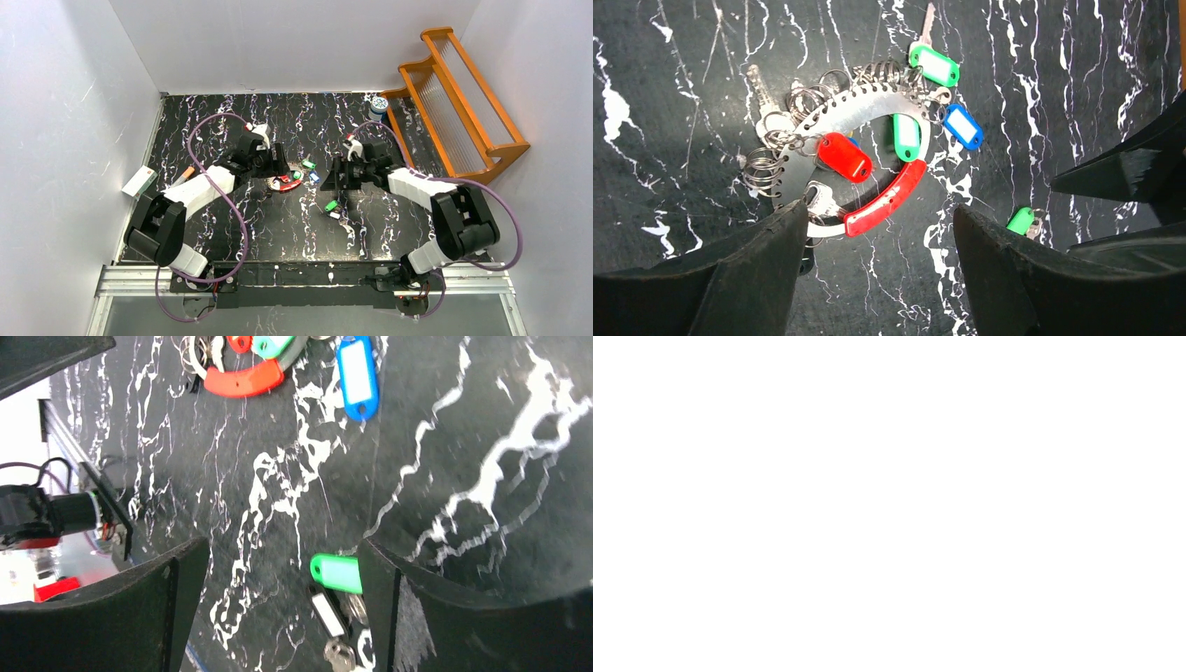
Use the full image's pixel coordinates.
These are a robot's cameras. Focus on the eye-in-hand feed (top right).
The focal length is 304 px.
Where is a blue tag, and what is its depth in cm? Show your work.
Pixel: (962, 126)
Endpoints: (954, 136), (973, 118)
Size in the image = √((973 − 954)² + (136 − 118)²) = 26 px
Actual size ≈ 2.4 cm
Depth = focal length × actual size / size in the image = 304 × 2.4 / 26 = 28.1 cm
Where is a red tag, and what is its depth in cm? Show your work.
Pixel: (844, 157)
Endpoints: (833, 170), (856, 145)
Size in the image = √((856 − 833)² + (170 − 145)²) = 34 px
Actual size ≈ 2.3 cm
Depth = focal length × actual size / size in the image = 304 × 2.3 / 34 = 20.6 cm
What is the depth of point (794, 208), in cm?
12.8
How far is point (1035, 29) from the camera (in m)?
0.29
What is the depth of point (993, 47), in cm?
26.8
